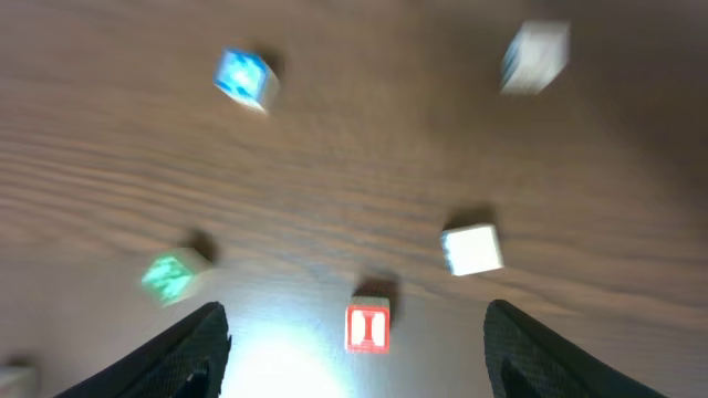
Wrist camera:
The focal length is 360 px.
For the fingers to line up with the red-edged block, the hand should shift 1.1 cm to the right.
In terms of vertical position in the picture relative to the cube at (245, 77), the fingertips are further down.
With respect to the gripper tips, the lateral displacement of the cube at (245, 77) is 7.9 cm to the left.
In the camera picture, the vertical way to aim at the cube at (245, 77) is up.
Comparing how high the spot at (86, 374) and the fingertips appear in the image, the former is lower.
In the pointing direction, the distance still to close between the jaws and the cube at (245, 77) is 20.5 cm.
